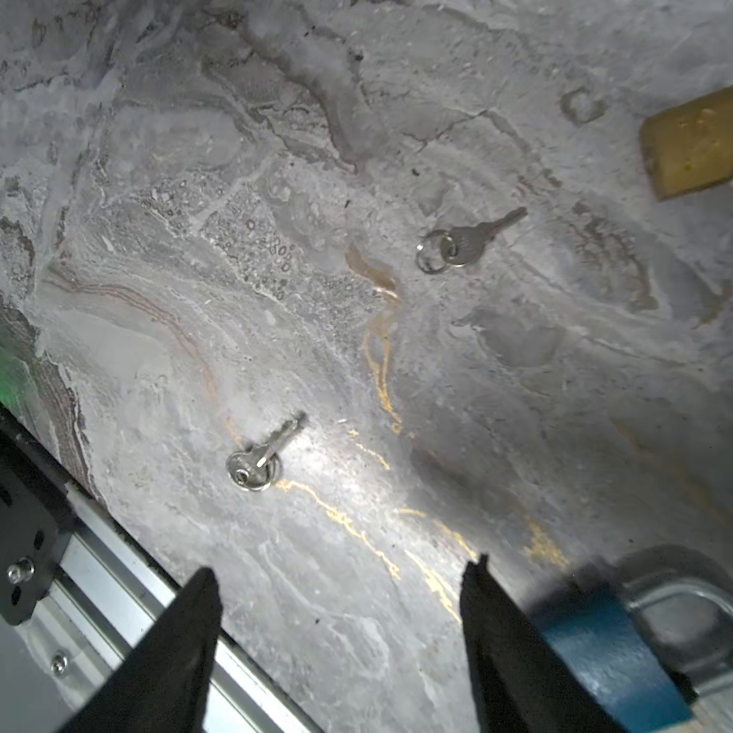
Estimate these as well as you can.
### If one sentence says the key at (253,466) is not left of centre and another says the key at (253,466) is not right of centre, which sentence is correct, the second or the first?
The second

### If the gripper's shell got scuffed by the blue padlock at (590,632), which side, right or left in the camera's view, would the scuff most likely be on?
Right

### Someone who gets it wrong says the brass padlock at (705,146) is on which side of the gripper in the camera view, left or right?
Left

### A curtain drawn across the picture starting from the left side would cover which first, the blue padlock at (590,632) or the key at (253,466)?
The key

